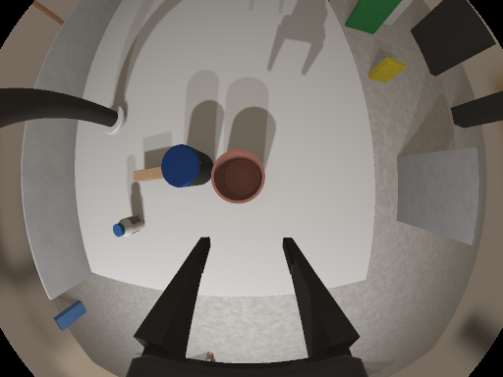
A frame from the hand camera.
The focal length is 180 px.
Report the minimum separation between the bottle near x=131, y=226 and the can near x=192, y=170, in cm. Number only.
16.5
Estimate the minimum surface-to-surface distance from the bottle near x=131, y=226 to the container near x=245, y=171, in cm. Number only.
23.5
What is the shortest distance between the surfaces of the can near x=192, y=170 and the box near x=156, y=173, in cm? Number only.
3.1
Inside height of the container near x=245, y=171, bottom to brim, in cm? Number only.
9.4
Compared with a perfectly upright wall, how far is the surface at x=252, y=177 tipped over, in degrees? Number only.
90
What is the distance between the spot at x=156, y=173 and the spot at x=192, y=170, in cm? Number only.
12.5
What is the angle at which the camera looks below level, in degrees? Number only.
87
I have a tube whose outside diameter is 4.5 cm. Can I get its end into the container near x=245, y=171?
yep
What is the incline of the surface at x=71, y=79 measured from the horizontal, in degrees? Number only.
90
